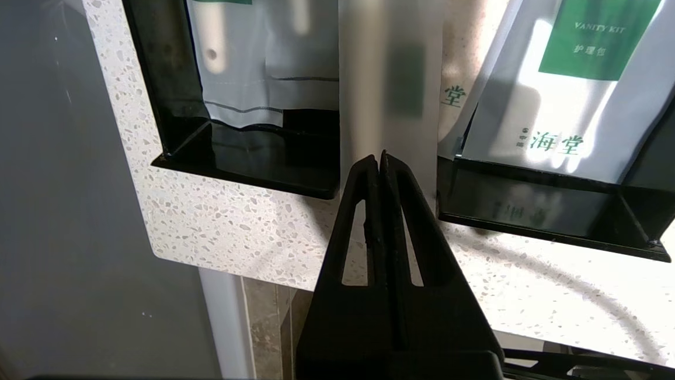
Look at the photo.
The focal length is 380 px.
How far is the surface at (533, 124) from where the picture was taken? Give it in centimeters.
Close to 15.1 centimeters.
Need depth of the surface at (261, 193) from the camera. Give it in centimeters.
The surface at (261, 193) sits about 22.6 centimeters away.
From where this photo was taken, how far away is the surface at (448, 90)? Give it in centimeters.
Roughly 15.5 centimeters from the viewpoint.
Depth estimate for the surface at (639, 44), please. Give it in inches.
Looks like 5.0 inches.
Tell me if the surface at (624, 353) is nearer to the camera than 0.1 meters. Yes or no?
no
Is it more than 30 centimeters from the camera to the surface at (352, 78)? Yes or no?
no
